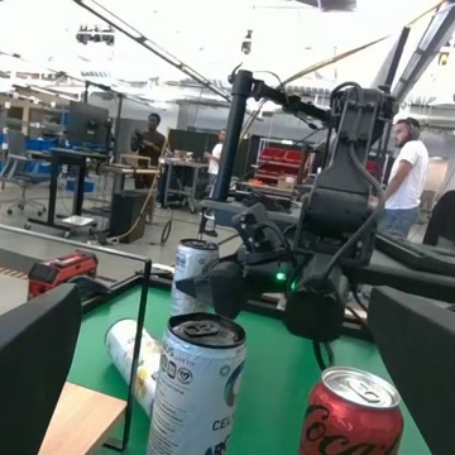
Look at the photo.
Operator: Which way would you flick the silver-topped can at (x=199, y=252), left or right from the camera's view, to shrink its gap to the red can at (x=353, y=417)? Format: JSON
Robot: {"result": "right"}
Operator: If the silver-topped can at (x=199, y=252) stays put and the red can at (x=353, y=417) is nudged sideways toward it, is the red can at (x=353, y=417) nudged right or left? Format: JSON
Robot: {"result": "left"}
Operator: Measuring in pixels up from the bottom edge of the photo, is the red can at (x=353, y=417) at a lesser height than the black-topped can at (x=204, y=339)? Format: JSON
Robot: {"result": "yes"}
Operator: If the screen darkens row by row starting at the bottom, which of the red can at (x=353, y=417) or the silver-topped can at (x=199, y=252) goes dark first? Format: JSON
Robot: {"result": "the red can"}
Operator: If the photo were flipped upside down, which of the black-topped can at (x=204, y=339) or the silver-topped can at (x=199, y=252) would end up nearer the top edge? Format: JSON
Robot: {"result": "the black-topped can"}
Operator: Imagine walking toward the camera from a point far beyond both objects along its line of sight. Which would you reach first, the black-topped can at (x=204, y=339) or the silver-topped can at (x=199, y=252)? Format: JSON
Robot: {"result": "the silver-topped can"}
